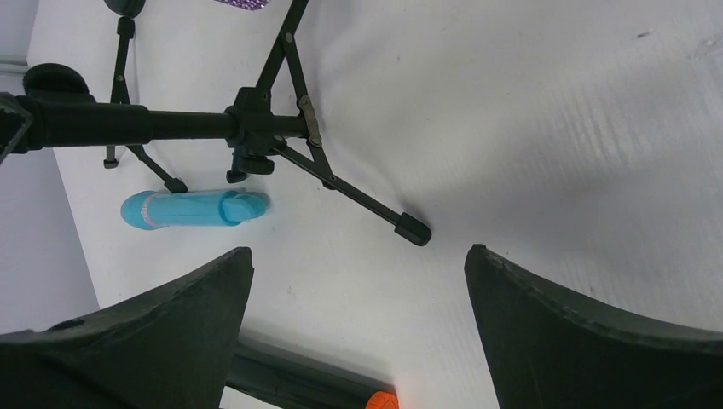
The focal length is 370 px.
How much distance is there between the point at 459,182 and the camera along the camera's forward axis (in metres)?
0.207

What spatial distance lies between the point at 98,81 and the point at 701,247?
66.0 cm

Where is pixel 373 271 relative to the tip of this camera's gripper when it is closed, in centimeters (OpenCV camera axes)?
(1.2, 2.8, 10.7)

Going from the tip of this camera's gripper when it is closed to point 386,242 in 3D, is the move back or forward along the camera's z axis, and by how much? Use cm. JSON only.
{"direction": "forward", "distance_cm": 9.6}

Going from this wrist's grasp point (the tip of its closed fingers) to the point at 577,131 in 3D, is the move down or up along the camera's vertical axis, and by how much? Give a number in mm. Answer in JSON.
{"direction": "up", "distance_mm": 52}

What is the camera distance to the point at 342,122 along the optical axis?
0.253m

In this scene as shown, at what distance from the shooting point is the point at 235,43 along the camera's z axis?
31.4 cm

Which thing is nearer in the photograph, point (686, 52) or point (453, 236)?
point (686, 52)

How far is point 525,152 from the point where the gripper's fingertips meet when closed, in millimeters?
102

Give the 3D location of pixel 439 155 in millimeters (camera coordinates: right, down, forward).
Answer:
(47, -29, 212)

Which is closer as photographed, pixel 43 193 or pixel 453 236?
pixel 453 236

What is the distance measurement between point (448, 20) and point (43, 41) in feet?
2.544

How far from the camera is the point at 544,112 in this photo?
174mm

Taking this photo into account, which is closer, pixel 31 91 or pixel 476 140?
pixel 31 91

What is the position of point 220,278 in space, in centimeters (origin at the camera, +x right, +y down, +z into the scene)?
(-4.3, 2.3, 11.4)

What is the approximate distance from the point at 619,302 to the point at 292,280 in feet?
0.761

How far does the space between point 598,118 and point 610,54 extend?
0.027 meters

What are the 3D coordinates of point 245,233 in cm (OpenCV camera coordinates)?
(-10.7, 2.6, 34.7)

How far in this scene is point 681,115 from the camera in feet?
0.469

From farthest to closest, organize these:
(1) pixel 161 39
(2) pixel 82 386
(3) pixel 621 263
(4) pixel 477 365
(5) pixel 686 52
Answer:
(1) pixel 161 39
(4) pixel 477 365
(3) pixel 621 263
(5) pixel 686 52
(2) pixel 82 386

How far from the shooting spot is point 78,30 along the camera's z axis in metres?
0.536

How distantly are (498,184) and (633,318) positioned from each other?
12.4cm

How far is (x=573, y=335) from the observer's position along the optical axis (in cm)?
7.3

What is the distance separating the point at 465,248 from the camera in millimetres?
210

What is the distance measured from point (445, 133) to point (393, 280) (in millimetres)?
103

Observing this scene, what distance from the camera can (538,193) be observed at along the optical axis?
181 mm

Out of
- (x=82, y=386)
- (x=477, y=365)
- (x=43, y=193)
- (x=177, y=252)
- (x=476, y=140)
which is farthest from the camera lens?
(x=43, y=193)
